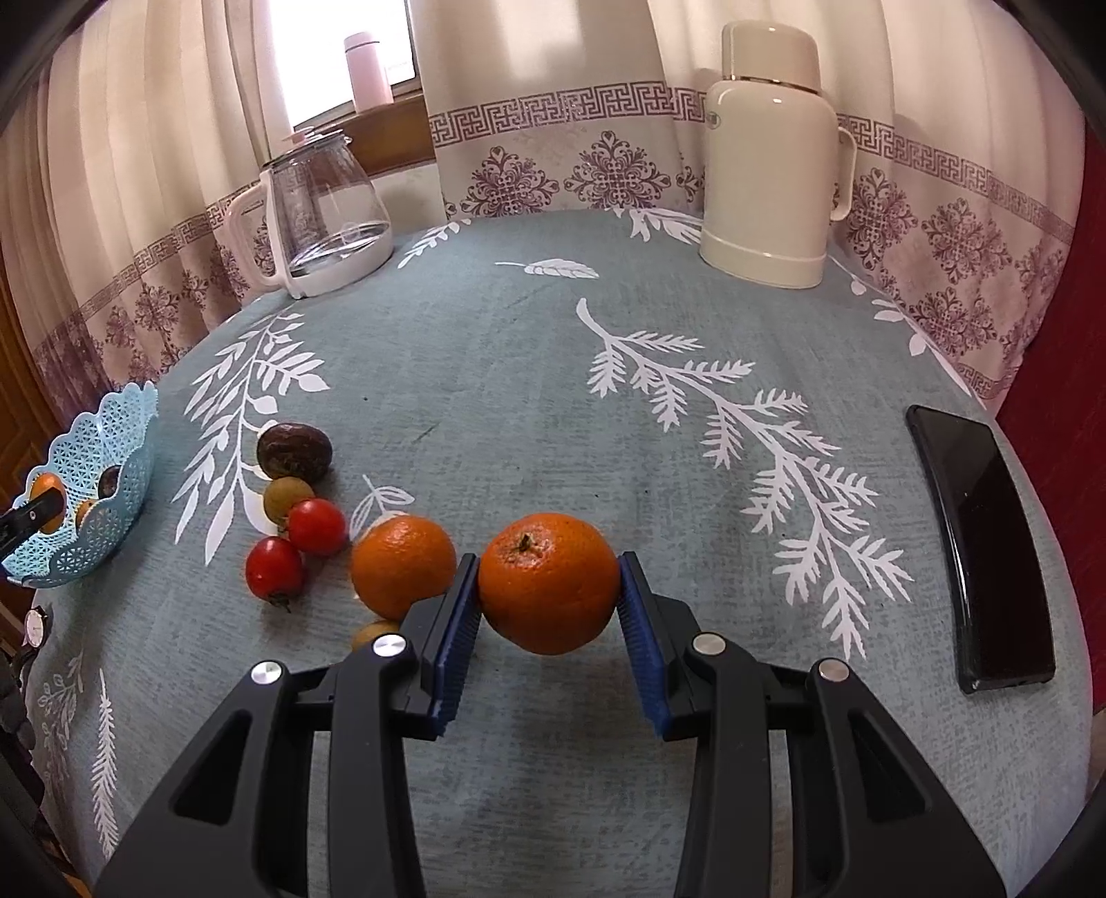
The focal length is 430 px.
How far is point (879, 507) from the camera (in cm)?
15.1
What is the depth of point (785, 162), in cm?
24.0
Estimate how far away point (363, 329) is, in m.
0.321
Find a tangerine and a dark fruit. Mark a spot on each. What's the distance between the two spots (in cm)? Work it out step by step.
Tangerine: at (547, 578), depth ≈ 10.0 cm
Dark fruit: at (289, 450), depth ≈ 18.3 cm
Gap across the image ≈ 13.2 cm
Depth gap = 18.3 - 10.0 = 8.3 cm
Straight-line distance = √(gap across the image² + depth gap²) = √(13.2² + 8.3²) = 15.6 cm
